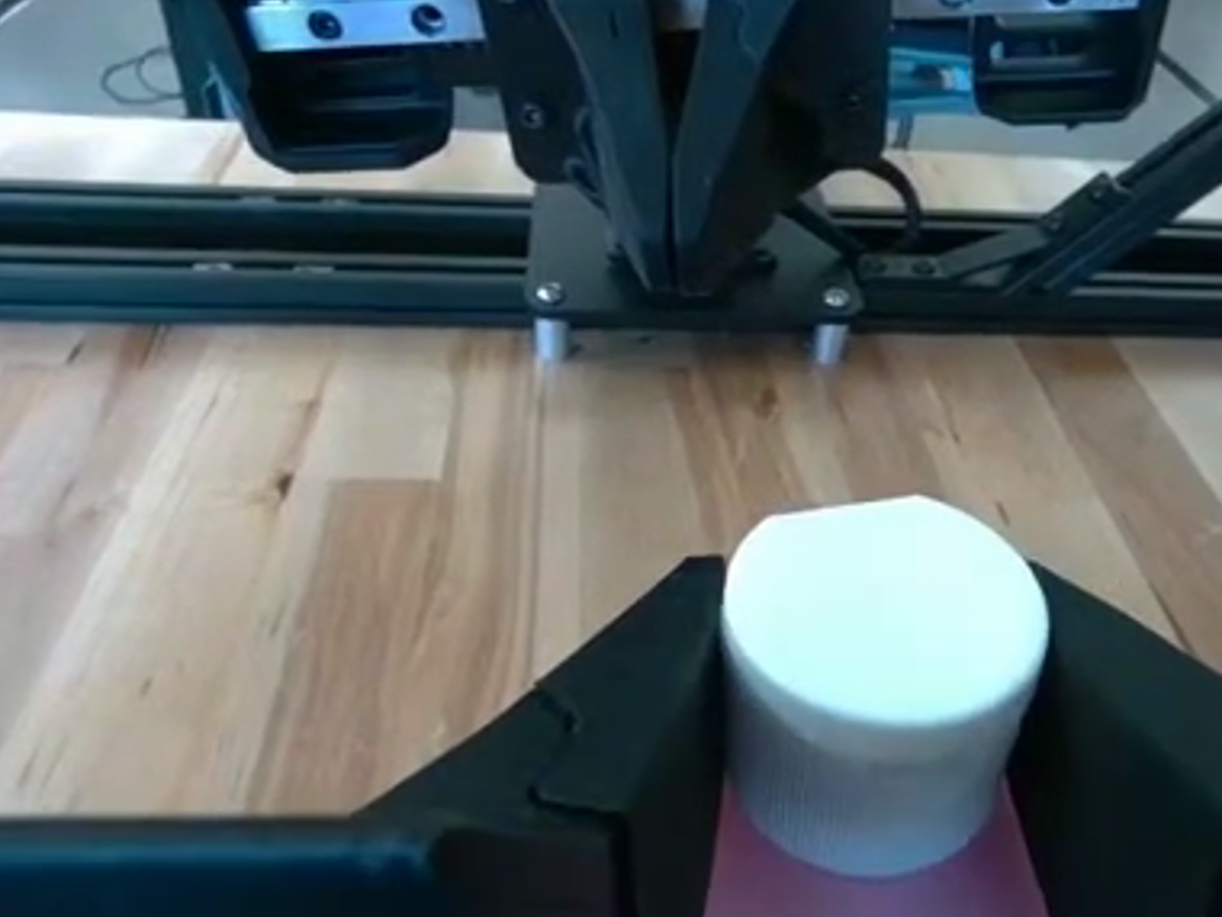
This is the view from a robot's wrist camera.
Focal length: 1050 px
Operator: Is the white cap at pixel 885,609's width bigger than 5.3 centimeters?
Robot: Nope.
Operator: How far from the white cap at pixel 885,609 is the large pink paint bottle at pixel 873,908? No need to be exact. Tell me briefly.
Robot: Just about 3 centimeters.
